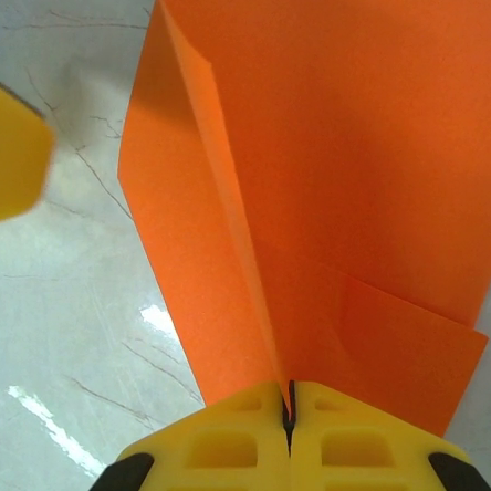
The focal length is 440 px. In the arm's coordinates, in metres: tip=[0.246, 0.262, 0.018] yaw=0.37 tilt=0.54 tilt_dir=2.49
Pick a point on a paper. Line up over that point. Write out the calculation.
Paper: at (378, 142)
Spot straight below the gripper: (301, 393)
Offset right in the picture: about 0.019 m
Offset up in the picture: about 0.056 m
Picture right, in the arm's axes = (cos(yaw), sin(yaw)) = (cos(0.37), sin(0.37)) = (0.932, 0.362)
Picture up, in the arm's axes = (-sin(yaw), cos(yaw)) = (-0.362, 0.932)
Move = offset right * picture right + offset up * picture up = 0.019 * (0.932, 0.362) + 0.056 * (-0.362, 0.932) = (-0.003, 0.059) m
New position = tip + move = (0.246, 0.262) + (-0.003, 0.059) = (0.243, 0.321) m
Length of the move = sqrt((-0.003)^2 + 0.059^2) = 0.059 m
Lined up before the move (within 0.02 m)? 0.059 >= 0.02, so no
